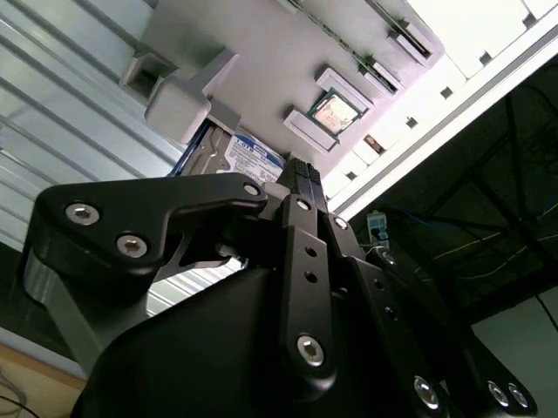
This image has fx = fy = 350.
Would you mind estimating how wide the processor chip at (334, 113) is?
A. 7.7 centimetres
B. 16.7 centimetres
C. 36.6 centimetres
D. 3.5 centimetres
D.
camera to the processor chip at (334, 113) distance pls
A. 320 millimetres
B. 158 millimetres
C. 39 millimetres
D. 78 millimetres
A.
